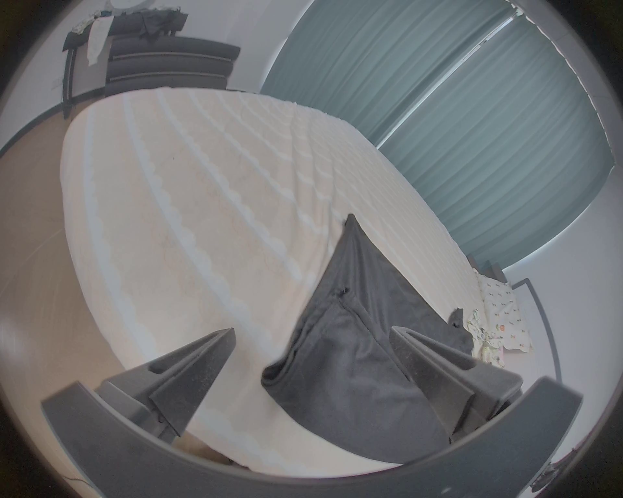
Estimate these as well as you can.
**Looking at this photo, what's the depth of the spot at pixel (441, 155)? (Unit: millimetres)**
1073

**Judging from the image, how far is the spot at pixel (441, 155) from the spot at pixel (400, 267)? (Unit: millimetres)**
1431

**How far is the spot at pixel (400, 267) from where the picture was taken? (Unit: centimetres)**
32.8

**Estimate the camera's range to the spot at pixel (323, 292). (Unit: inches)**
7.3

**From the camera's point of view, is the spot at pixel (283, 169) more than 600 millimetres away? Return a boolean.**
false

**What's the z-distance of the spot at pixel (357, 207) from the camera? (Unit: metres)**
0.351

